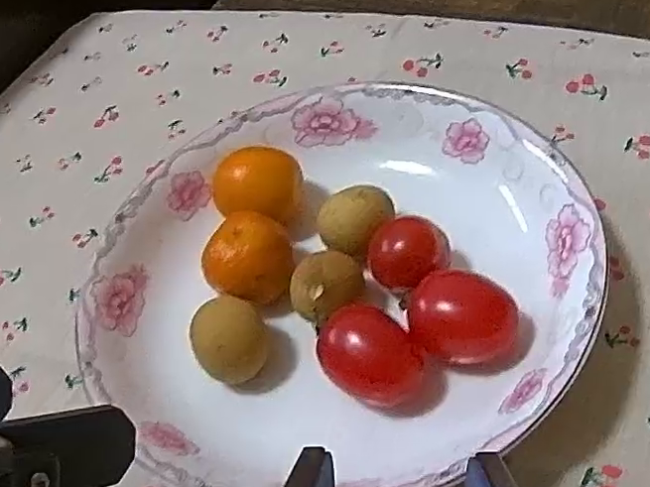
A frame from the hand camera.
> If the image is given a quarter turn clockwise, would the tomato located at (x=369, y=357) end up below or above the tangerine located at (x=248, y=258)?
Below
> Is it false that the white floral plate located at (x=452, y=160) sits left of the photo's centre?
Yes
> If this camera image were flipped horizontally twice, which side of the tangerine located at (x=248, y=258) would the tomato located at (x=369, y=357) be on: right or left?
Right
